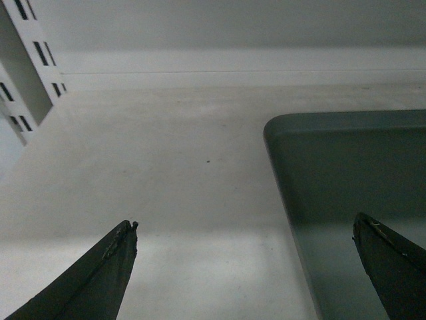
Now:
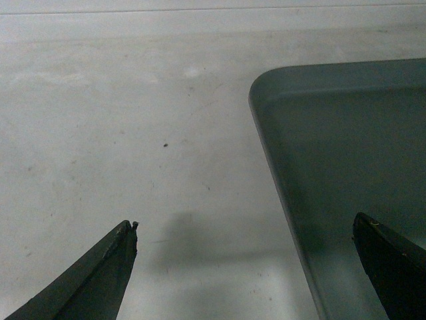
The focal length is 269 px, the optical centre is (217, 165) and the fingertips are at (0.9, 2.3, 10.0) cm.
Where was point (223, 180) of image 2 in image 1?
[245, 184]
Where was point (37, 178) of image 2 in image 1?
[129, 177]
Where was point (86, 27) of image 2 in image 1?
[150, 81]
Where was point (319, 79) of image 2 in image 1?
[314, 122]
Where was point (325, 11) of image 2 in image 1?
[321, 73]
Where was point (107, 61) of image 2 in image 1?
[166, 105]
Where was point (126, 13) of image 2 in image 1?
[178, 73]
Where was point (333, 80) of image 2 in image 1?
[323, 124]
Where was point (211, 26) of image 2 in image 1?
[238, 82]
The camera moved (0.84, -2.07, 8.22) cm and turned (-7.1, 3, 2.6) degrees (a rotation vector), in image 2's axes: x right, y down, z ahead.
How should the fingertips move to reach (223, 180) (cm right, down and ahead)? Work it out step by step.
Match in image 1: (245, 184)
Lens distortion: small
With the camera's turn undone = (245, 184) rotated by (7.1, -3, -2.6) degrees = (231, 150)
Shift in y = 150 − 180 = -30 px
Pixels from centre = 150 − 165 = -15 px
Depth = (focal length × move down − pixels from centre × move ahead) / shift = (269 × (-2.07) − (-15) × 8.22) / (-30) = (-556.83 − (-123.3)) / (-30) = -433.53 / (-30) = 14.5 cm
Right of the camera = (x − centre x) × depth / focal length = (223 − 217) × 14.5 / 269 = 0.3 cm
Down from the camera = (y − centre y) × depth / focal length = (180 − 165) × 14.5 / 269 = 0.8 cm
From the fingertips = (right, down, depth) − fingertips = (0.3, 0.8, 14.5) − (0.9, 2.3, 10.0) = (-0.6, -1.5, 4.5) cm
Would the fingertips close on that exact spot? no
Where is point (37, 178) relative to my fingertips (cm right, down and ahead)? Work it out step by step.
Match in image 1: (129, 177)
Lens distortion: small
With the camera's turn undone = (129, 177) rotated by (7.1, -3, -2.6) degrees = (113, 148)
Shift in x = 113 − 37 = 76 px
Pixels from centre = 113 − 217 = -104 px
Depth = (focal length × move right − pixels from centre × move ahead) / shift = (269 × 0.84 − (-104) × 8.22) / 76 = (225.96 − (-854.88)) / 76 = 1080.84 / 76 = 14.2 cm
Right of the camera = (x − centre x) × depth / focal length = (37 − 217) × 14.2 / 269 = -9.5 cm
Down from the camera = (y − centre y) × depth / focal length = (178 − 165) × 14.2 / 269 = 0.7 cm
From the fingertips = (right, down, depth) − fingertips = (-9.5, 0.7, 14.2) − (0.9, 2.3, 10.0) = (-10.4, -1.6, 4.2) cm
Would the fingertips close on that exact spot? no
